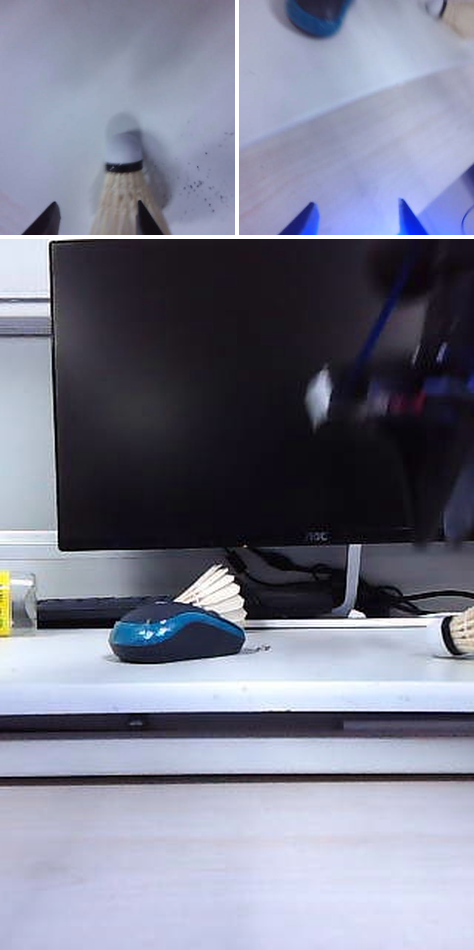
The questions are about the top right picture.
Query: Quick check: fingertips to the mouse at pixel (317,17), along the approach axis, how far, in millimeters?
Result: 163
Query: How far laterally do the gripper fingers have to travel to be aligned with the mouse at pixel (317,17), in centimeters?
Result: left: 5.1
